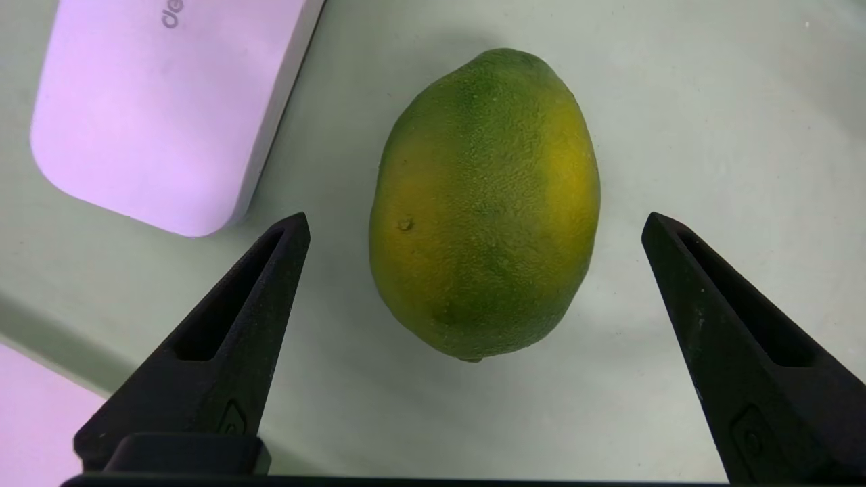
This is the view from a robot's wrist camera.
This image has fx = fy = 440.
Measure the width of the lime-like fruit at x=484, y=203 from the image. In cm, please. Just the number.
5.5
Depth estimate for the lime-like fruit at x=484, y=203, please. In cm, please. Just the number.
9.5
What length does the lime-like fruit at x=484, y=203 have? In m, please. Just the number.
0.080
